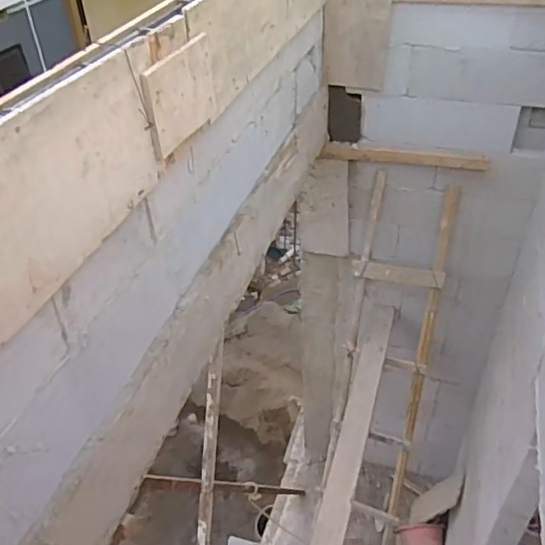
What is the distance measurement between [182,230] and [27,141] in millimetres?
513

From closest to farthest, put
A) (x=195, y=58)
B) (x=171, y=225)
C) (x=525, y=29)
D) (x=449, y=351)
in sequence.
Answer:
(x=195, y=58) → (x=171, y=225) → (x=525, y=29) → (x=449, y=351)

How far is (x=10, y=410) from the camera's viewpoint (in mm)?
761

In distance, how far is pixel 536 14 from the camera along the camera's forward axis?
1.771 m

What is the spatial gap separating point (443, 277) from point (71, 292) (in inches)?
70.51

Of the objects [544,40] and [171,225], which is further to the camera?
[544,40]

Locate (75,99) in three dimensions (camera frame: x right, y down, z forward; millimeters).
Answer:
(-269, -235, 759)

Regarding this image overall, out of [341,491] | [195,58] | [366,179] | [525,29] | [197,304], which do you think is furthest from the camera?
[366,179]

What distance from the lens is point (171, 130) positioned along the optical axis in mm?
989

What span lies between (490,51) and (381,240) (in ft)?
2.801

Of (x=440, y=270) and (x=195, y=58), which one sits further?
(x=440, y=270)

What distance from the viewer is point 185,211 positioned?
118.4 centimetres

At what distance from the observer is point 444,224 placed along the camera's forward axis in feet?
7.504

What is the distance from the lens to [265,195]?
1.604m

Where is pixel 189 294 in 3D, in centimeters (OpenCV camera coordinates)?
(-18.5, 5.0, 124.0)

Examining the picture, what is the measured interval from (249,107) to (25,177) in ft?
2.645

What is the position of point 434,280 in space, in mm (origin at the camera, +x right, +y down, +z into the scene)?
(672, 35, 2318)

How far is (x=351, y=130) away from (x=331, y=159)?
0.487 feet

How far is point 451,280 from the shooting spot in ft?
7.734

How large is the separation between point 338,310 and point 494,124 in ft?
3.638

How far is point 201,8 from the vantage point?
41.23 inches

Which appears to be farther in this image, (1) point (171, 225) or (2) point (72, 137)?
(1) point (171, 225)

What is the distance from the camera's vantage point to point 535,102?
6.387 feet
